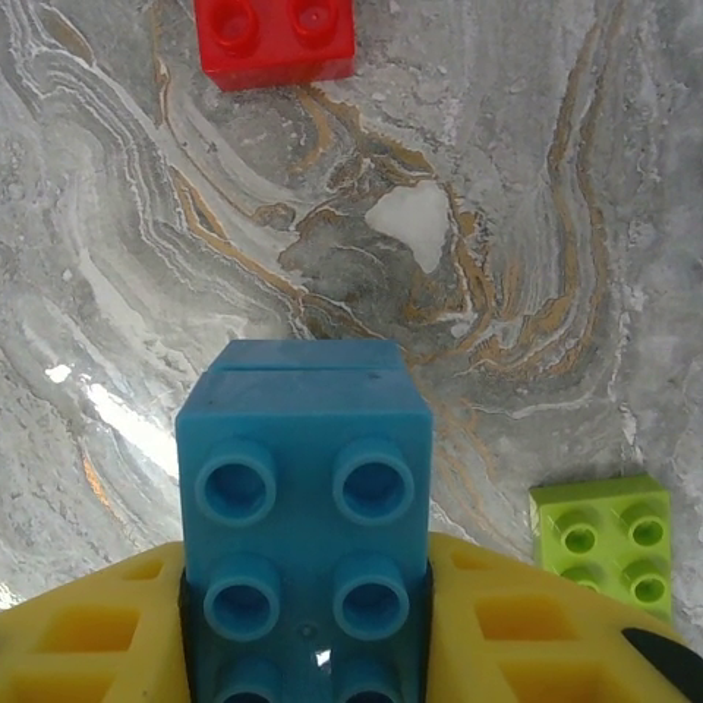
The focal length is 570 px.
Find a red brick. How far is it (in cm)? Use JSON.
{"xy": [274, 35], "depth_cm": 11.4}
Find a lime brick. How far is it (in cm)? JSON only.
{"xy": [602, 541], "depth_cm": 14.3}
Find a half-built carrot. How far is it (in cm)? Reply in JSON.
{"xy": [303, 513], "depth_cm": 7.1}
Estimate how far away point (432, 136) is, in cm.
13.4
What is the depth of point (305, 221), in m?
0.141
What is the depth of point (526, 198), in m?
0.135
